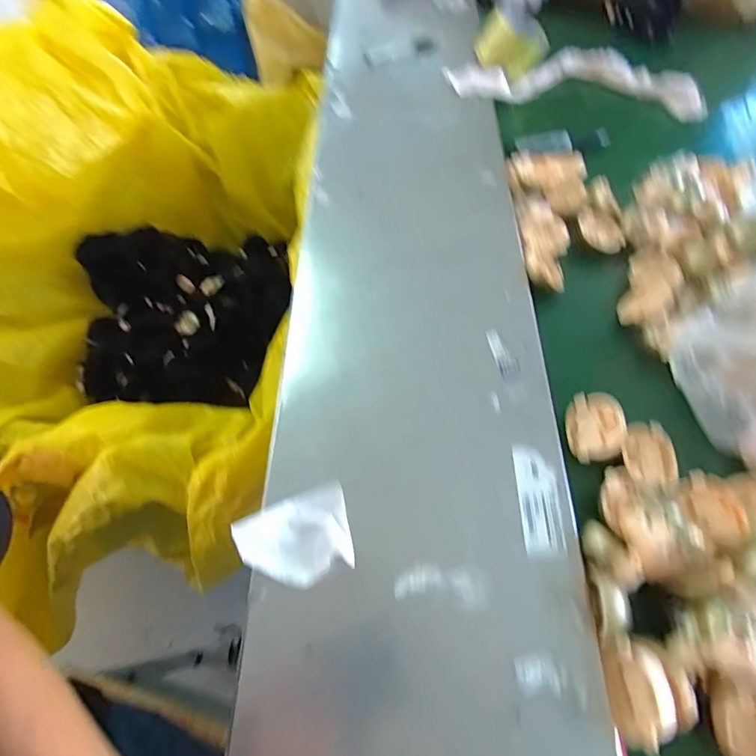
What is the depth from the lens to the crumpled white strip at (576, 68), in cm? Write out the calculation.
Edge pixels: (443, 71), (704, 100)
Real size across the line of sight ≈ 39.5 cm
Size in pixels = sqrt((704 - 443)^2 + (100 - 71)^2) = 263 px
Focal length ≈ 450 px
Depth = focal length * real size / size in pixels = 450 * 39.5 / 263 = 67.6 cm
